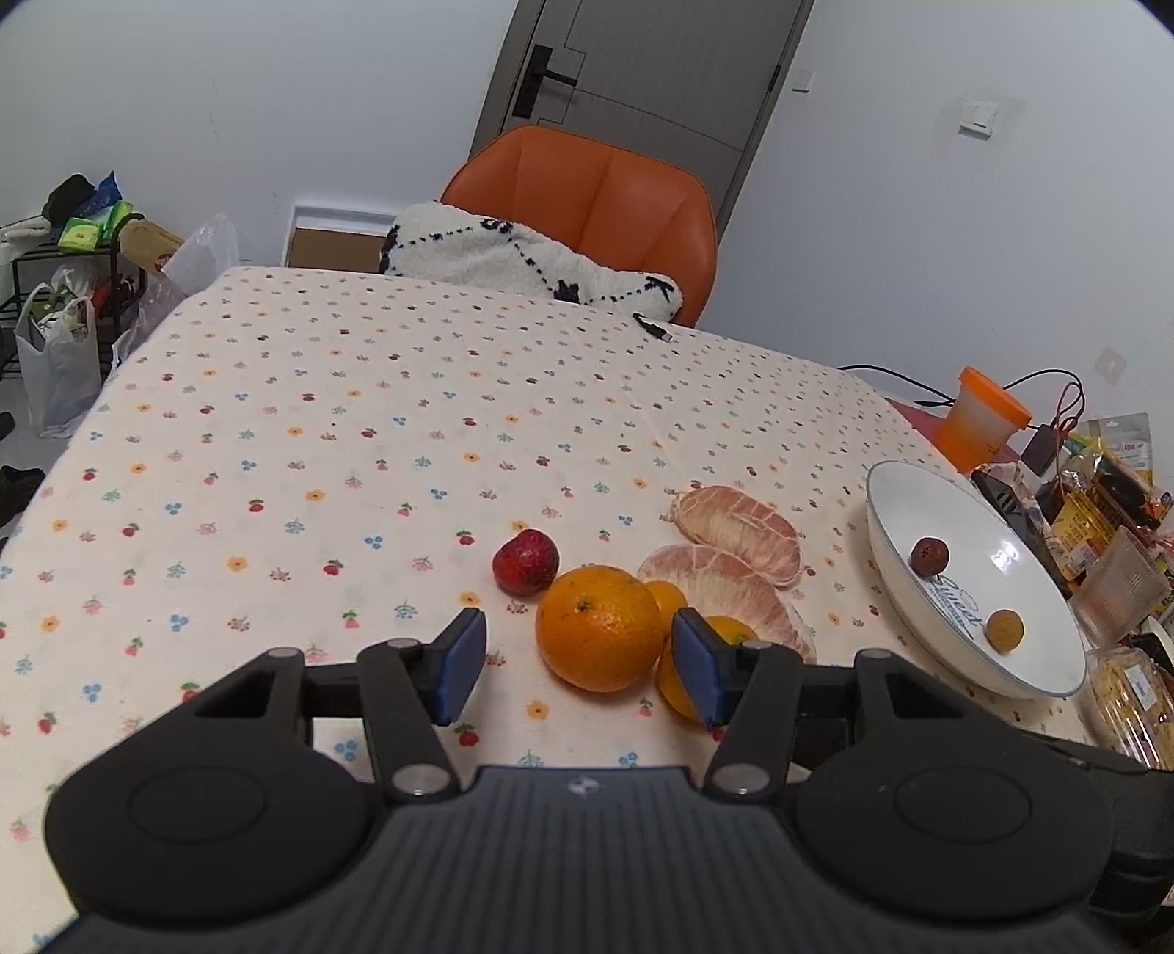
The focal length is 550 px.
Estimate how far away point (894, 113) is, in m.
0.983
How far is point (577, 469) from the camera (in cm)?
28.3
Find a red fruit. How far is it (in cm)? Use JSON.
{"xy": [527, 561], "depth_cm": 19.7}
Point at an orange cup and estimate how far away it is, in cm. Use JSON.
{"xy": [984, 415], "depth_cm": 47.7}
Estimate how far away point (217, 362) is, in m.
0.258
